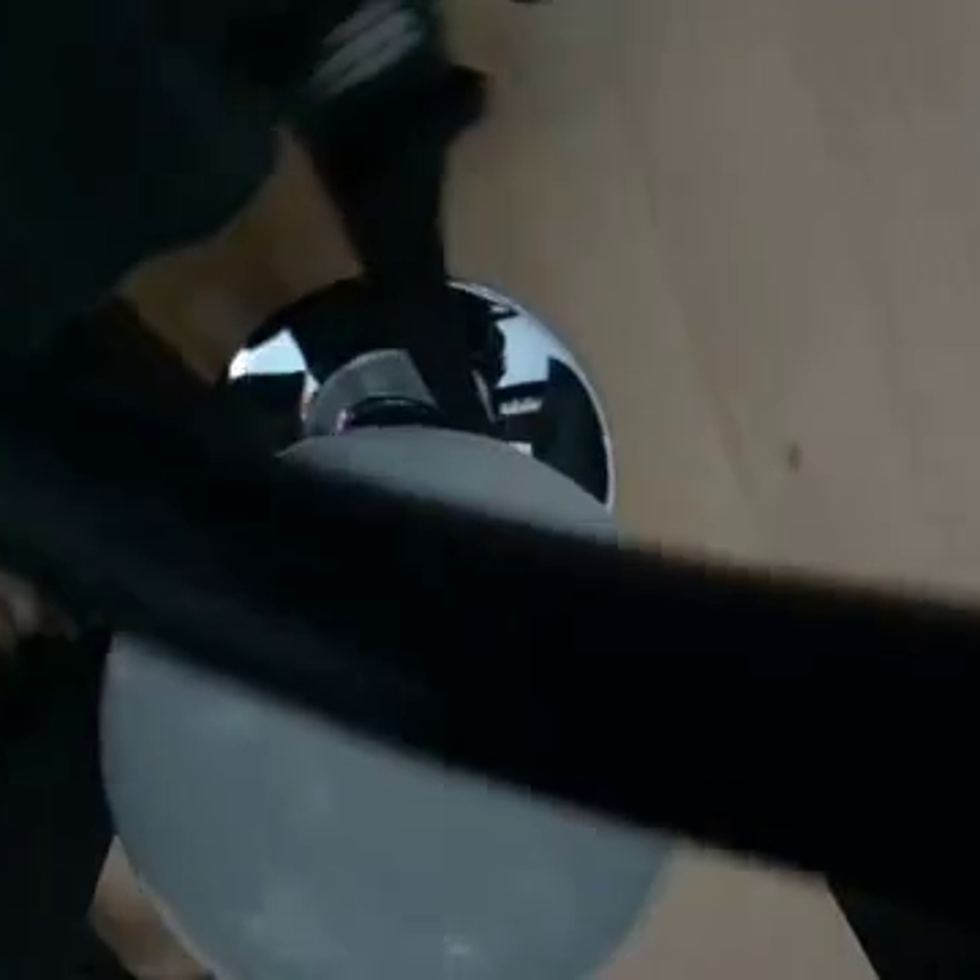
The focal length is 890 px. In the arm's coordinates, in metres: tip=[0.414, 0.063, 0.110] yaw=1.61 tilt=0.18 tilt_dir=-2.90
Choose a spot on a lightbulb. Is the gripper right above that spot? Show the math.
Lightbulb: pixel (357, 790)
Going straight down, the gripper lands at: (421, 487)
Gap right in the picture: about -0.009 m
Gap up in the picture: about -0.005 m
Picture right, in the arm's axes = (cos(yaw), sin(yaw)) = (cos(1.61), sin(1.61)) = (-0.039, 0.999)
Picture up, in the arm's axes = (-sin(yaw), cos(yaw)) = (-0.999, -0.039)
Move = gap right * picture right + gap up * picture up = -0.009 * (-0.039, 0.999) + (-0.005) * (-0.999, -0.039) = (0.005, -0.009) m
Goal = tip + move = (0.414, 0.063) + (0.005, -0.009) = (0.419, 0.054) m
Distance to move = sqrt(0.005^2 + (-0.009)^2) = 0.010 m
Lined up (within 0.02 m)? 0.010 < 0.02, so yes
